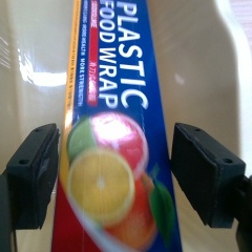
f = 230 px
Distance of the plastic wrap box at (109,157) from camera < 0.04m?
Nope
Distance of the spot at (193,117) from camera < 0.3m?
Yep
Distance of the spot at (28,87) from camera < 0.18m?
Nope
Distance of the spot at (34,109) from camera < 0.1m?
Nope
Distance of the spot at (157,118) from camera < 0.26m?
Yep
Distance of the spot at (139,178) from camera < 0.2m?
Yep
